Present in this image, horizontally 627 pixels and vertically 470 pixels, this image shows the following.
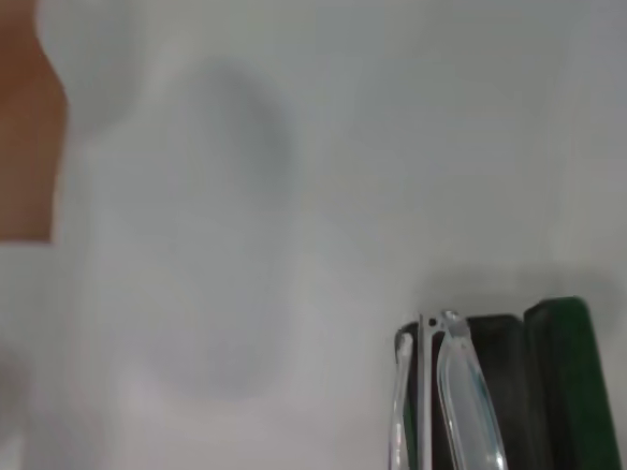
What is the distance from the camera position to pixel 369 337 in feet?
1.082

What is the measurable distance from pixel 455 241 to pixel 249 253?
0.363ft

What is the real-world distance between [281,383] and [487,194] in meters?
0.152

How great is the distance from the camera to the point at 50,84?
1.127ft

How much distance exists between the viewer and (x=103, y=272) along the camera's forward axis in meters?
0.323

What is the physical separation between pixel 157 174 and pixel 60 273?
2.67 inches

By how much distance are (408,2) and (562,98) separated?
106 millimetres

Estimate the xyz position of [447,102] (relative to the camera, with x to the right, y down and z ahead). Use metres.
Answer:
(0.076, -0.075, 0.371)

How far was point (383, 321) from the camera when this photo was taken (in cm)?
33.3

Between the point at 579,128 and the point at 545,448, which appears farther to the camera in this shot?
the point at 579,128

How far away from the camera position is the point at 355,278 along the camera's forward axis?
1.105 ft

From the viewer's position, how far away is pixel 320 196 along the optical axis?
1.136 ft

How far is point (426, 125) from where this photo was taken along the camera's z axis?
36.6 centimetres

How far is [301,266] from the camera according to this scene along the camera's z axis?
33.5 centimetres

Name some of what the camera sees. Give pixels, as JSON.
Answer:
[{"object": "green lid", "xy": [574, 394]}, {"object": "glasses", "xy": [461, 416]}]

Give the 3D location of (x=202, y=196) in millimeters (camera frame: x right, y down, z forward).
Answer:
(-58, -20, 338)
